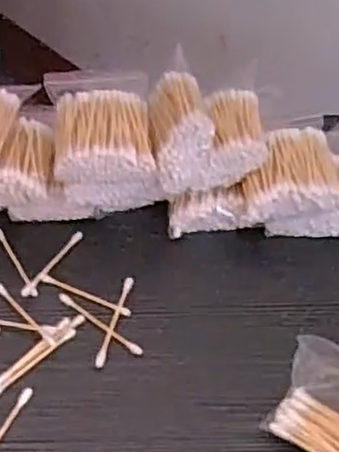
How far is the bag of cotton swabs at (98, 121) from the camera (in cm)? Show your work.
Endpoints: (98, 71), (98, 183)
True size ≈ 8.2 cm
Apparent size = 183 − 71 = 112 px
Focal length ≈ 660 px
Depth = focal length × true size / apparent size = 660 × 8.2 / 112 = 48.3 cm
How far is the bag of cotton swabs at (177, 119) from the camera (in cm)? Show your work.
Endpoints: (176, 45), (200, 181)
True size ≈ 9.9 cm
Apparent size = √((200 − 176)² + (181 − 45)²) = 138 px
Depth = focal length × true size / apparent size = 660 × 9.9 / 138 = 47.3 cm
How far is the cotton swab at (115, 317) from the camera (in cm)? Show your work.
Endpoints: (130, 277), (97, 368)
True size ≈ 6.4 cm
Apparent size = √((130 − 97)² + (368 − 277)²) = 97 px
Depth = focal length × true size / apparent size = 660 × 6.4 / 97 = 43.5 cm
